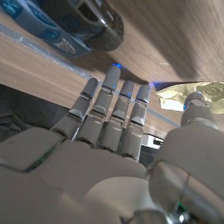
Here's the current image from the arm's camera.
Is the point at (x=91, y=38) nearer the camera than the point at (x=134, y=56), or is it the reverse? The point at (x=91, y=38).
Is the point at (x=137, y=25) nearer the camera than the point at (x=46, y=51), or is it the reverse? The point at (x=137, y=25).
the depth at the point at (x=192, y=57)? 0.114 metres.
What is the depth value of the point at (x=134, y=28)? 0.102 metres.
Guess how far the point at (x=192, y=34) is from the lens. 0.095 metres.
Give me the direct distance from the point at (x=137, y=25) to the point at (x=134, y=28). 0.003 metres.
